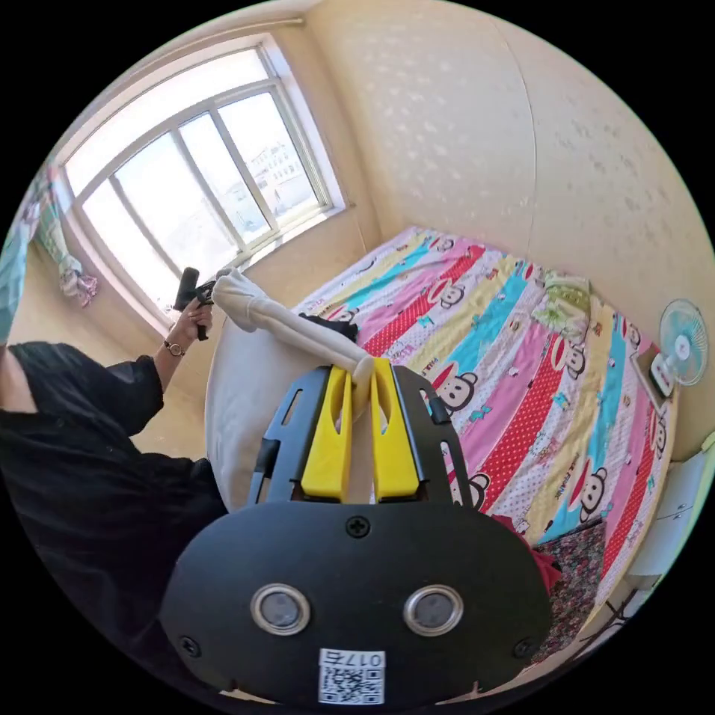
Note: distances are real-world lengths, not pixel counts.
Euclidean pixel (437, 369)–pixel (457, 296): 0.50 m
viewer distance to pixel (422, 200): 1.44 m
pixel (327, 529) z distance from camera: 0.04 m
pixel (280, 197) distance from lens: 1.57 m
farther of pixel (457, 296) and pixel (393, 251): pixel (393, 251)
pixel (467, 229) or pixel (437, 369) farther away: pixel (467, 229)
dist pixel (280, 197) to pixel (422, 200): 1.28 m
